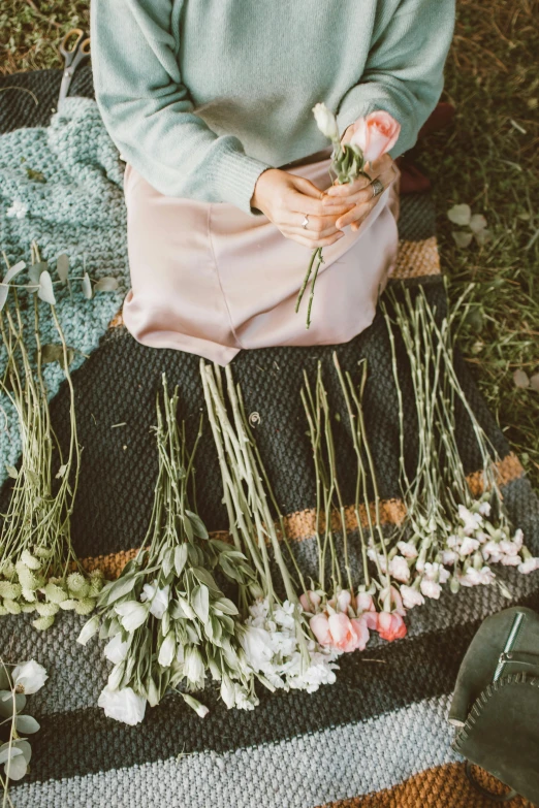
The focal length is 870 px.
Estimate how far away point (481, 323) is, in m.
1.49
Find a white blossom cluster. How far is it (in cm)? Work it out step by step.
Location: (454, 556)
Endpoints: (384, 573), (522, 538)
Size in pixels = sqrt((522 - 384)^2 + (573 - 538)^2) = 142 px
Actual size ≈ 21.7 cm
Distance = focal length * actual size / size in pixels = 870 * 21.7 / 142 = 133.0 cm
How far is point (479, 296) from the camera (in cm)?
152.5
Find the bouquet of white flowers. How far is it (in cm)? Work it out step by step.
Location: (171, 599)
Endpoints: (140, 719), (175, 391)
Size in pixels = sqrt((175 - 140)^2 + (719 - 391)^2) = 330 px
Actual size ≈ 46.4 cm
Distance = focal length * actual size / size in pixels = 870 * 46.4 / 330 = 122.3 cm
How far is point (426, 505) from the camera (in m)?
1.35
